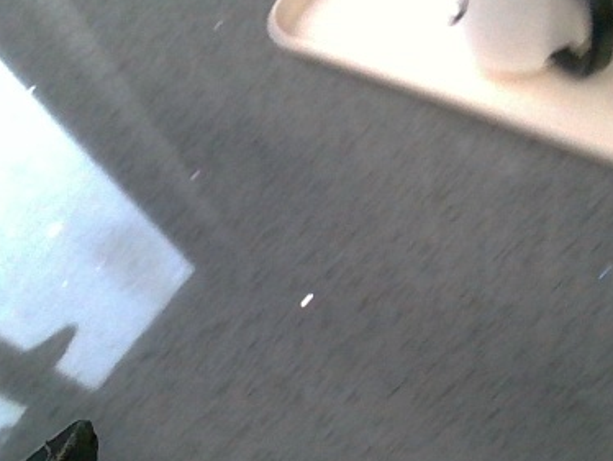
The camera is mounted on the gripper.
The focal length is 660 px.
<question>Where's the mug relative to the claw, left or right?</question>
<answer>right</answer>
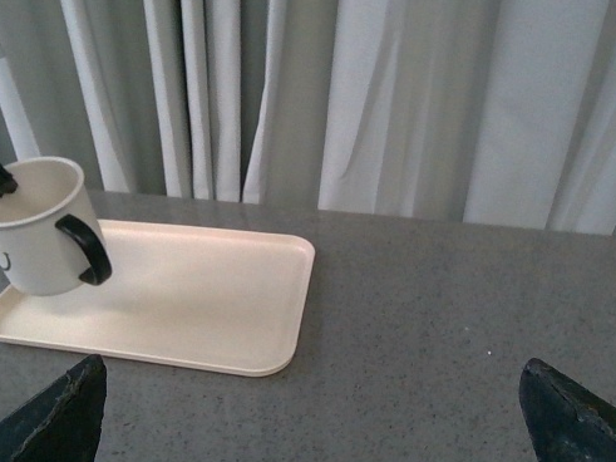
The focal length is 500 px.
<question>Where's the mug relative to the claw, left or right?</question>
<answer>left</answer>
